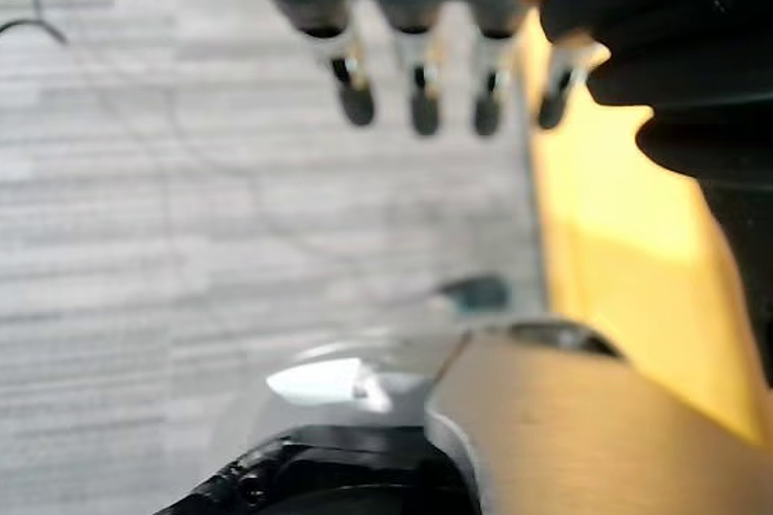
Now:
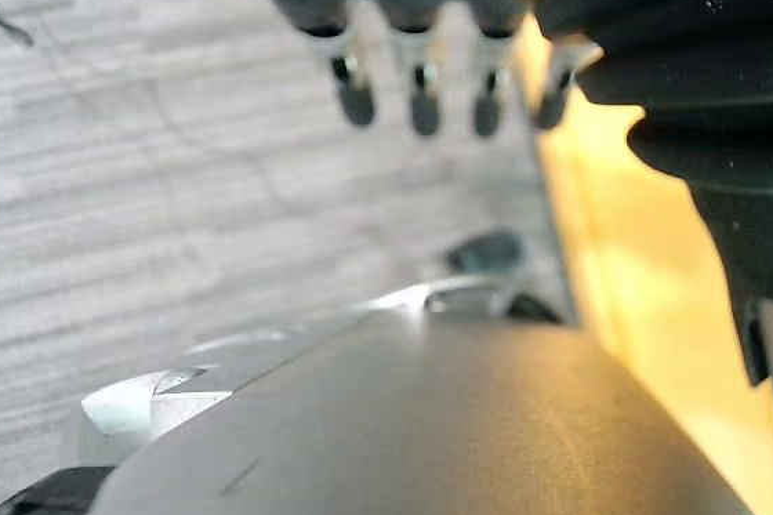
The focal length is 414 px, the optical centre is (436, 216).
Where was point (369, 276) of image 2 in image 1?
[355, 303]
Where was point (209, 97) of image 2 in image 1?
[228, 109]
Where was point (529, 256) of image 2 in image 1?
[516, 302]
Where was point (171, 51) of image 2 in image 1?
[199, 62]
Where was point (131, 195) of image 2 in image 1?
[136, 192]
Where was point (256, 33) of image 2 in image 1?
[282, 57]
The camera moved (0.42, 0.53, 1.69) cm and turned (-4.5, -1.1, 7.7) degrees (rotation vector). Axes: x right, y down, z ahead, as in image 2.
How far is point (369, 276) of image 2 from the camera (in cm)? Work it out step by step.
In image 1: (355, 303)
Lens distortion: small
With the camera's turn undone = (355, 303) rotated by (4.5, 1.1, -7.7) degrees = (374, 279)
Parallax in x = 374 - 369 = 5 px, too small to triangulate
Depth ≈ 54.0 cm
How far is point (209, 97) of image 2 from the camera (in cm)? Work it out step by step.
In image 1: (228, 109)
Lens distortion: small
With the camera's turn undone = (228, 109) rotated by (4.5, 1.1, -7.7) degrees = (219, 104)
Parallax in x = 219 - 209 = 10 px
Pixels from centre = 219 - 436 = -217 px
Depth = (focal length · move right - pixels from centre · move ahead) / parallax = (414 · 0.42 - (-217) · 1.69) / 10 = (173.88 - (-366.73)) / 10 = 540.61 / 10 = 54.1 cm
